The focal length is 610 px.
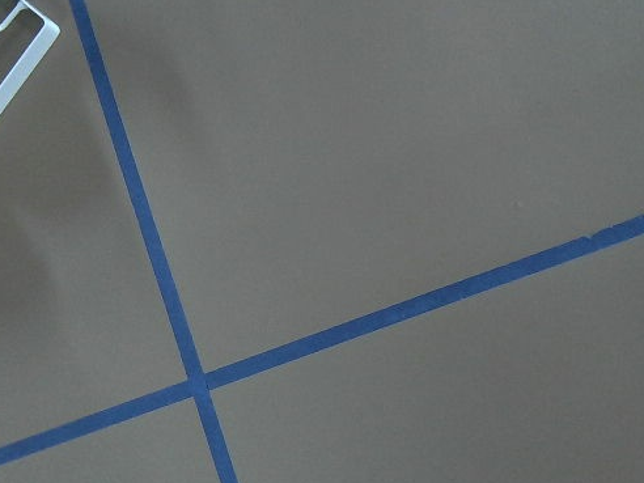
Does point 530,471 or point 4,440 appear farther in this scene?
point 4,440

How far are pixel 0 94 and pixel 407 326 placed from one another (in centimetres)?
28.6

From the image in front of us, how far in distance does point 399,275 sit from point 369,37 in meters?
0.138

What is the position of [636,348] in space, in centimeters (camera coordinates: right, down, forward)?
(16.4, 5.6, 31.4)

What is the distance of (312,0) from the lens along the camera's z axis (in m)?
0.355

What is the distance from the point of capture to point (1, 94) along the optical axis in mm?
382

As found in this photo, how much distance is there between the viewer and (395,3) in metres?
0.346

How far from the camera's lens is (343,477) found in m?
0.339

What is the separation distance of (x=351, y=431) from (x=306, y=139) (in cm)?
16.6

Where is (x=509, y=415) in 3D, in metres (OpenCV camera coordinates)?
(0.100, 0.093, 0.325)

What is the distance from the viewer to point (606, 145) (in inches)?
12.66

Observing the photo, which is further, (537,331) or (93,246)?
(93,246)

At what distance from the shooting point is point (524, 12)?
333mm

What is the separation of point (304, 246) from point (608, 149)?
6.86 inches

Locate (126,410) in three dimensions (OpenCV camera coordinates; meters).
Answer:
(-0.114, 0.098, 0.363)

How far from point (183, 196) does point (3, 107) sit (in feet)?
0.439

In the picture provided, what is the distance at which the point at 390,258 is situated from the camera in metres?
0.339

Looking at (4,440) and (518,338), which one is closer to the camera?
(518,338)

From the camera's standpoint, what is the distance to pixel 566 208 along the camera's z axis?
32.4 cm

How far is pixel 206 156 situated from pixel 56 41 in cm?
12.5

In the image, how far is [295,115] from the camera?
35.3 cm
